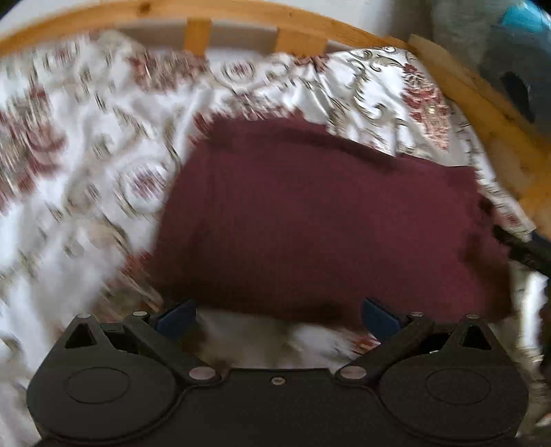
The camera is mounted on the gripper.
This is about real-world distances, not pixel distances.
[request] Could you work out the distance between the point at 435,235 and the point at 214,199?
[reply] Looks like 27.0 centimeters.
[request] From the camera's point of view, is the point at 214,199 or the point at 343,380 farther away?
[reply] The point at 214,199 sits farther back.
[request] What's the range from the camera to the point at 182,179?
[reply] About 24.4 centimeters from the camera.
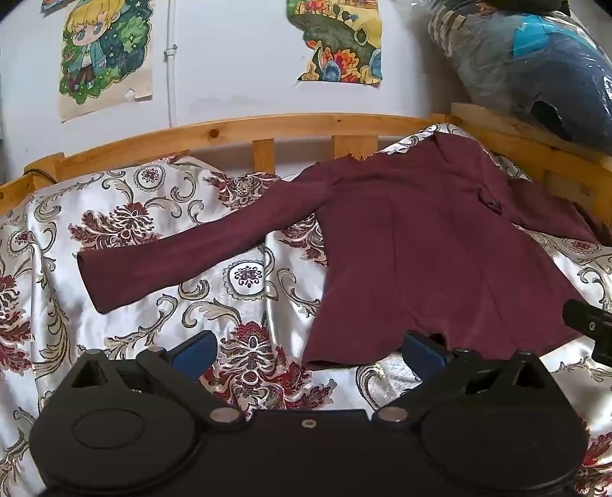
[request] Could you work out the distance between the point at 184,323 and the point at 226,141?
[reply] Looks like 43.2 centimeters.
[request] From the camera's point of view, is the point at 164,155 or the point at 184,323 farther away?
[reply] The point at 164,155 sits farther back.
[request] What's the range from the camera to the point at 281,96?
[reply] About 62.2 centimeters from the camera.
